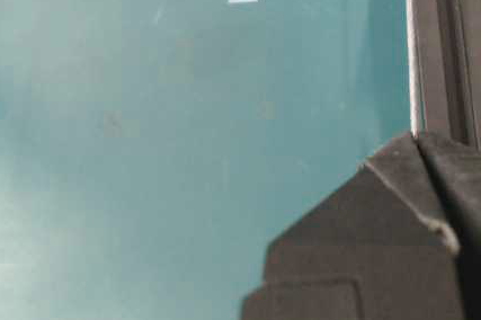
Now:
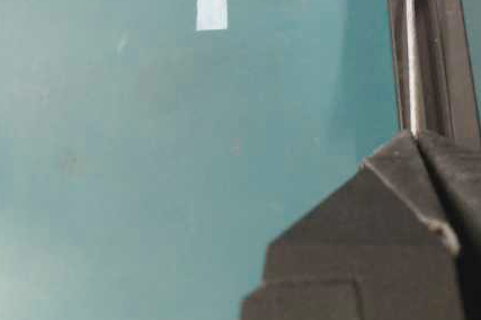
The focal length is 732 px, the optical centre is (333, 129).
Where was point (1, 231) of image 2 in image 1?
[48, 189]
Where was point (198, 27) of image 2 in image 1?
[230, 0]
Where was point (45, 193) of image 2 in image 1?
[88, 154]
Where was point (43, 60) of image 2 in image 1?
[84, 31]
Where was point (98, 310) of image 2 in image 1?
[138, 261]
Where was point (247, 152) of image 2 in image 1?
[276, 116]
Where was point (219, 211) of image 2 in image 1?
[249, 171]
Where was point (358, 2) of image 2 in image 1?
out of view
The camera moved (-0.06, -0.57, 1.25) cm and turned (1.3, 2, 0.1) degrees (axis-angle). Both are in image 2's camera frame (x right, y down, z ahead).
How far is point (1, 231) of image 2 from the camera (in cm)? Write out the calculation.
In image 1: (48, 189)
Lens distortion: small
Corrected for the turn = (48, 189) rotated by (-1.3, -2, -0.1) degrees = (18, 207)
Shift in y = 207 - 231 = -24 px
Pixels from centre = 207 - 129 = 78 px
Depth = (focal length * move down - pixels from centre * move ahead) / shift = (732 * (-0.57) - 78 * 1.25) / (-24) = (-417.24 - 97.5) / (-24) = -514.74 / (-24) = 21.4 cm
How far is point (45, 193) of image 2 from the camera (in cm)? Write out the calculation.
In image 1: (88, 154)
Lens distortion: small
Corrected for the turn = (88, 154) rotated by (-1.3, -2, -0.1) degrees = (59, 172)
Shift in y = 172 - 193 = -21 px
Pixels from centre = 172 - 129 = 43 px
Depth = (focal length * move down - pixels from centre * move ahead) / shift = (732 * (-0.57) - 43 * 1.25) / (-21) = (-417.24 - 53.75) / (-21) = -470.99 / (-21) = 22.4 cm
